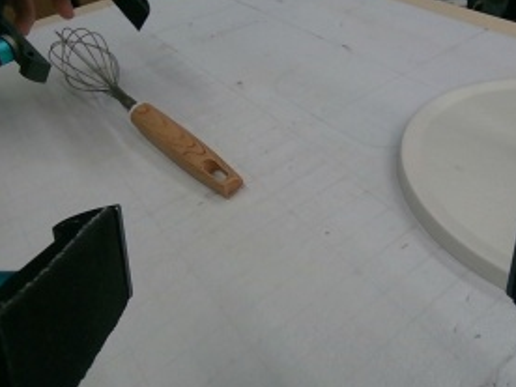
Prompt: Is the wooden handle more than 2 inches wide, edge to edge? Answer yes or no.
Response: no

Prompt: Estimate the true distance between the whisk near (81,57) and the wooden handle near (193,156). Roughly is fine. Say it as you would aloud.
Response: ten inches

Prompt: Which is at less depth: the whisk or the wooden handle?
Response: the wooden handle

